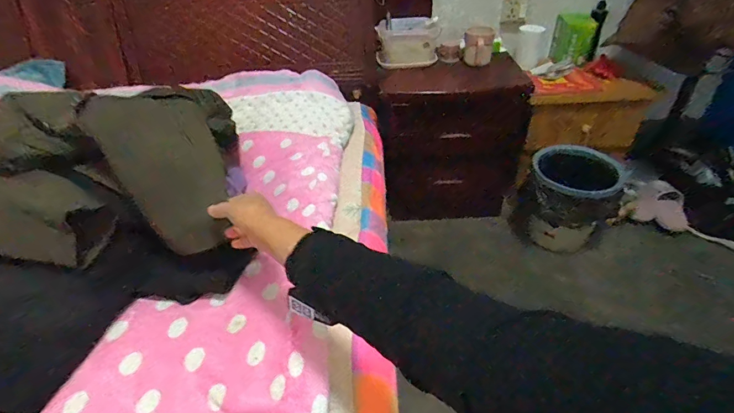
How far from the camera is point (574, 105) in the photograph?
1.225m

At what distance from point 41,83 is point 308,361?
3.964ft

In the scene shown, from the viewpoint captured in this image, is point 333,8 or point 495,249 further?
point 495,249

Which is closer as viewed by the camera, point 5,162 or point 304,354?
point 304,354

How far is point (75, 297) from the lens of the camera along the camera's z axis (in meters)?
0.583

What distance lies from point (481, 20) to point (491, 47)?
0.136m

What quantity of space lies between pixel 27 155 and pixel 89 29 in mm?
783

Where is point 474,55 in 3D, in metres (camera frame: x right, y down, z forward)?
(0.338, -0.475, 1.243)

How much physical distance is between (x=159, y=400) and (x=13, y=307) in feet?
0.807

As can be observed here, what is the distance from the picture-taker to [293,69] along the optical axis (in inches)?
47.62

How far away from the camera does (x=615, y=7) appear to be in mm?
1118

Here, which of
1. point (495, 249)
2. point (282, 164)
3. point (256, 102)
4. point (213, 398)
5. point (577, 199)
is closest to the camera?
point (213, 398)

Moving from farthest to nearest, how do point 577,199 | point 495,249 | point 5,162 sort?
1. point 495,249
2. point 577,199
3. point 5,162

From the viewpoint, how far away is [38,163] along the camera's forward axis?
598 millimetres

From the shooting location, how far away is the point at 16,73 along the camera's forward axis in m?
1.164

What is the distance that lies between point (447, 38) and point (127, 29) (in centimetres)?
102.3

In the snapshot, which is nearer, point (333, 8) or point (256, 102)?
point (256, 102)

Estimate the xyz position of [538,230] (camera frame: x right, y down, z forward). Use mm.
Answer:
(561, 77, 1296)

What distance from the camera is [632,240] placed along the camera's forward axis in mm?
1232

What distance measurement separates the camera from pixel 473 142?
123.8 cm

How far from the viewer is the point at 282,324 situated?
570 mm

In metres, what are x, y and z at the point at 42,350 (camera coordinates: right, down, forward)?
(-0.439, 0.194, 0.536)

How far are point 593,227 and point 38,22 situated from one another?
175.3 cm
